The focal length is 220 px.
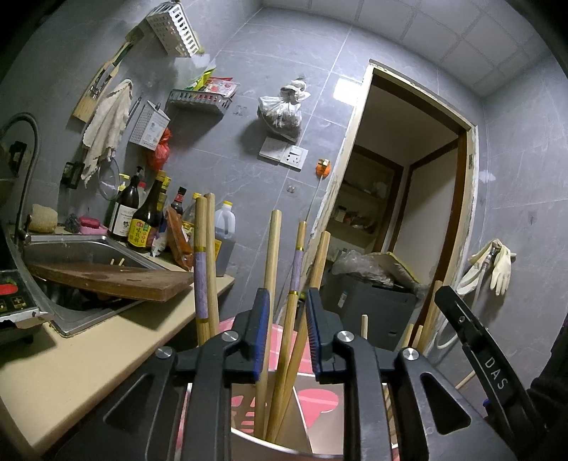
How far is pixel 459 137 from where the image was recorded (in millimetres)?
914

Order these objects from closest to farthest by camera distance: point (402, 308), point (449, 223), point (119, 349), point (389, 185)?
point (119, 349) → point (449, 223) → point (402, 308) → point (389, 185)

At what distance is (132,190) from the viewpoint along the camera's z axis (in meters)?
0.587

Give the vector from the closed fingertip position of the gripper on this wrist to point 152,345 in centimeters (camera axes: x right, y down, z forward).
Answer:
(-18.5, 11.4, 10.6)

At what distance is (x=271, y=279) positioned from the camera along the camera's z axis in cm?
14.2

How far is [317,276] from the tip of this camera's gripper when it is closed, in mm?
38

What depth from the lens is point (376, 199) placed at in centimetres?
205.2

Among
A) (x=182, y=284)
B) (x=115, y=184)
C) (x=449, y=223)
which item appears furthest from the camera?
(x=449, y=223)

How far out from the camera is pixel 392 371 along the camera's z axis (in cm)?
6.3

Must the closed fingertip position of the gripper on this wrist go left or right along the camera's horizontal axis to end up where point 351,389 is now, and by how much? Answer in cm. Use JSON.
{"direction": "right", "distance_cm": 2.1}

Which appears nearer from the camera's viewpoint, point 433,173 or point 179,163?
point 179,163

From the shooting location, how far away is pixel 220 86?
2.297 ft

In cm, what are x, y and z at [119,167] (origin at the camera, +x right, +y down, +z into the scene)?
(-59.8, -26.1, 58.6)

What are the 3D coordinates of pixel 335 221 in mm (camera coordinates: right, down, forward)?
(495, -180, 2095)

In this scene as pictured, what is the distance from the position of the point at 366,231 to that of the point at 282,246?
1.542 meters

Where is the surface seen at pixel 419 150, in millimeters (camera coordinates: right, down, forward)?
(1264, -837, 1652)

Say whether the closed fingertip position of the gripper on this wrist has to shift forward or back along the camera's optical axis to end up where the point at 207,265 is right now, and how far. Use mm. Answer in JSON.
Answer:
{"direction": "back", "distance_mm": 19}

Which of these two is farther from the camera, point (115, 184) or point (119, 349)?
point (115, 184)

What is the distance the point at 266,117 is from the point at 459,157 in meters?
1.110

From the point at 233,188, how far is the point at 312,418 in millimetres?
744

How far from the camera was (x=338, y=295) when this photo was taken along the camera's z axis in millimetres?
1300

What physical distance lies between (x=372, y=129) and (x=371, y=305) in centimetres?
159.5

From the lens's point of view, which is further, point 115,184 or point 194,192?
point 194,192

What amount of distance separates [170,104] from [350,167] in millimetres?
1822

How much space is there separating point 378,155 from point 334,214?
0.817 metres

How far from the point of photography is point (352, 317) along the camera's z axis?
1.145m

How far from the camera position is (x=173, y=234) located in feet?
1.924
